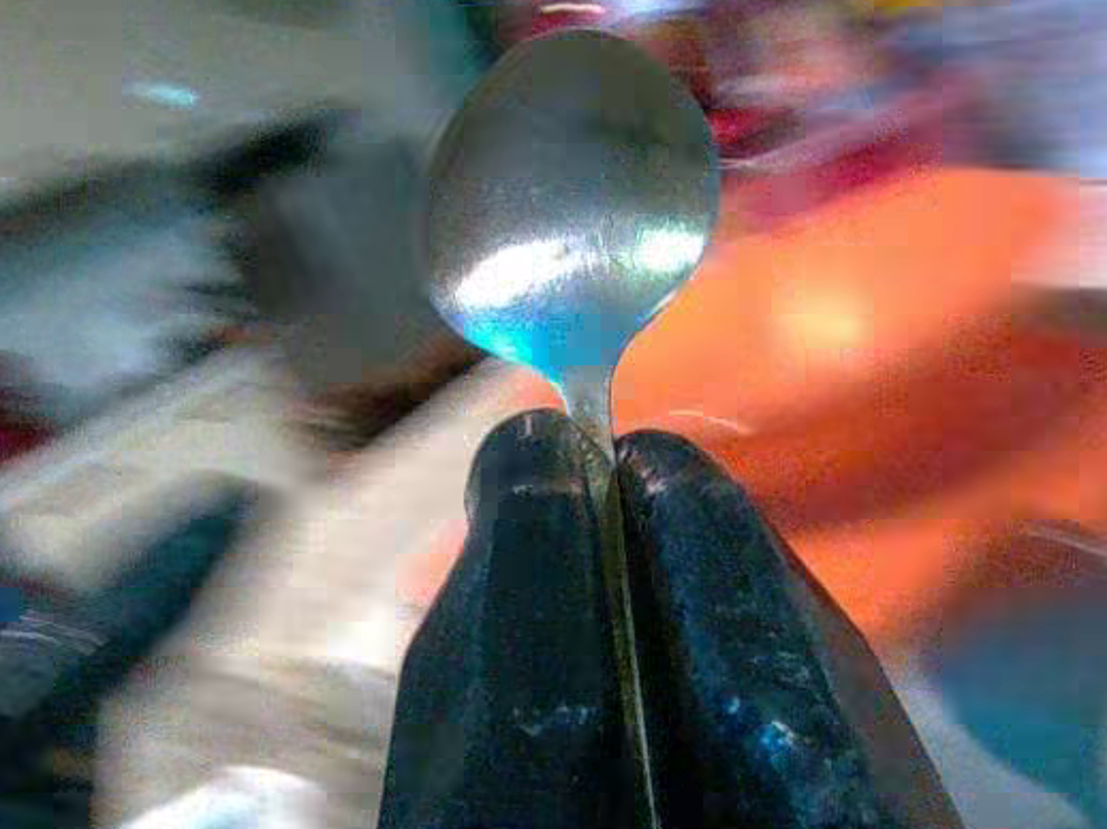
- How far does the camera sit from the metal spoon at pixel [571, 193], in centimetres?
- 12.0 centimetres or so.
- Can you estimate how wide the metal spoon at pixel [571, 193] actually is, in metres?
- I'd estimate 0.039 metres.
